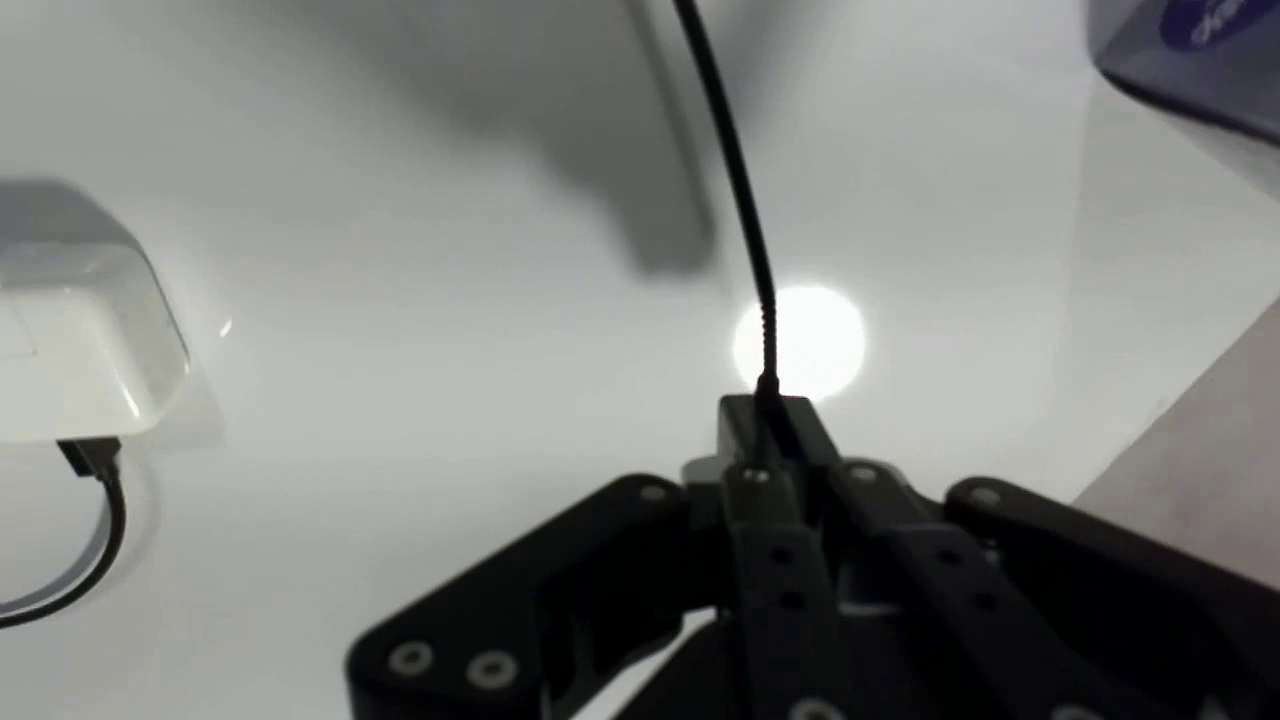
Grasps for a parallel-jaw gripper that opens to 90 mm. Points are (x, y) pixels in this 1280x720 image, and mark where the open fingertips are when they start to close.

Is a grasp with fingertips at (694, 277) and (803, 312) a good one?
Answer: Yes

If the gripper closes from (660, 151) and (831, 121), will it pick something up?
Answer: No

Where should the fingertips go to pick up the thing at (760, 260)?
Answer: [[713, 294], [805, 251]]

